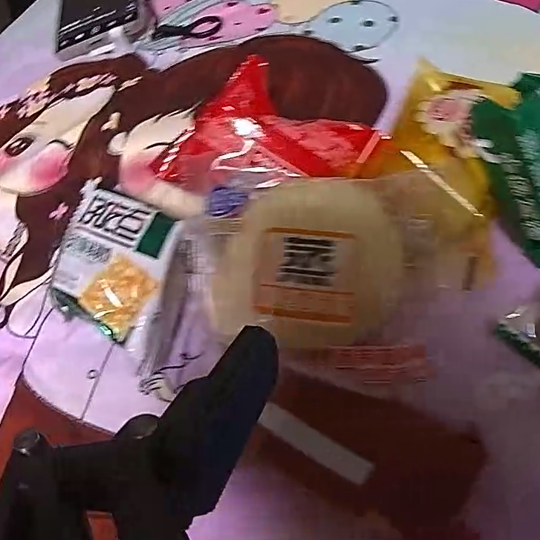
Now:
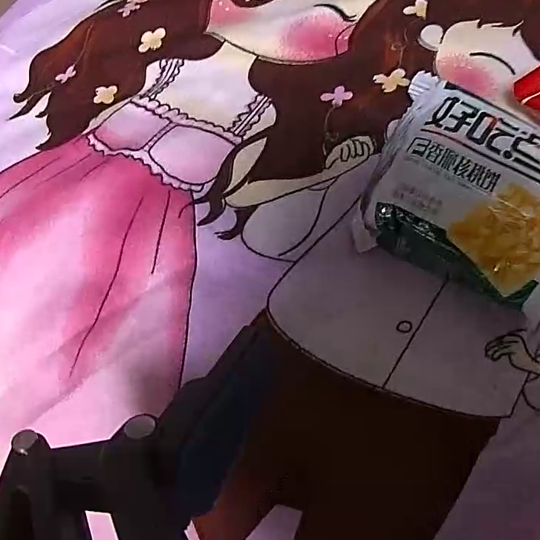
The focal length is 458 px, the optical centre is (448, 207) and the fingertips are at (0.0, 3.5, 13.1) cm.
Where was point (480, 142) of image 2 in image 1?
[100, 227]
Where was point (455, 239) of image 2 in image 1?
[86, 304]
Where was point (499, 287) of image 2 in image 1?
[118, 335]
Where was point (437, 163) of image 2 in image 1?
[77, 250]
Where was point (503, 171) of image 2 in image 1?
[112, 245]
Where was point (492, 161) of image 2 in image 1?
[106, 239]
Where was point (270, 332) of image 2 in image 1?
[23, 388]
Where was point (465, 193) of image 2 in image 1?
[91, 268]
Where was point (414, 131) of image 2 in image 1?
[72, 229]
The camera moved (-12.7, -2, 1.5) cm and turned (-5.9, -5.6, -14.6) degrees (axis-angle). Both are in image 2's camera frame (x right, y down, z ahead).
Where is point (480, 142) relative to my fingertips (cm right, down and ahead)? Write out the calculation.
Match in image 1: (100, 227)
Lens distortion: too large to triangulate
Depth by eye ≈ 13.7 cm
Right of the camera = (x − centre x) × depth / focal length = (480 − 448) × 13.7 / 458 = 1.0 cm
Down from the camera = (y − centre y) × depth / focal length = (142 − 207) × 13.7 / 458 = -1.9 cm
Offset = (right, down, depth) − fingertips = (1.0, -1.9, 13.7) − (0.0, 3.5, 13.1) = (1.0, -5.4, 0.6) cm
Between the fingers? no
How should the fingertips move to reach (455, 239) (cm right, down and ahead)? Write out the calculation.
Match in image 1: (86, 304)
Lens distortion: too large to triangulate
Depth by eye ≈ 12.6 cm
Right of the camera = (x − centre x) × depth / focal length = (455 − 448) × 12.6 / 458 = 0.2 cm
Down from the camera = (y − centre y) × depth / focal length = (239 − 207) × 12.6 / 458 = 0.9 cm
Offset = (right, down, depth) − fingertips = (0.2, 0.9, 12.6) − (0.0, 3.5, 13.1) = (0.2, -2.6, -0.5) cm
Between the fingers? no
